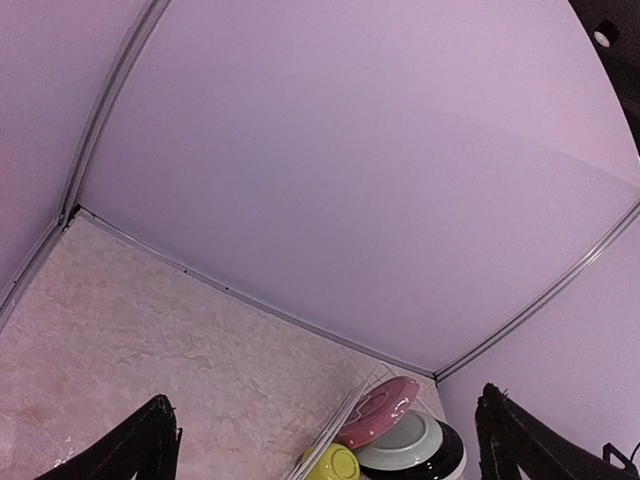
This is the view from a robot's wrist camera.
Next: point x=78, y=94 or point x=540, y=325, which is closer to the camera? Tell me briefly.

It looks like point x=78, y=94 is nearer.

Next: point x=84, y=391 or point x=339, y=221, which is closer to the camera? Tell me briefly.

It looks like point x=84, y=391 is nearer.

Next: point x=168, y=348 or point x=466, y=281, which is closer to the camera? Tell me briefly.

It looks like point x=168, y=348 is nearer.

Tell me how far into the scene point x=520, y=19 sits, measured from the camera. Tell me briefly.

About 46.0 cm.

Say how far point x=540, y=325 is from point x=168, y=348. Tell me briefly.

I get 100.7 cm.

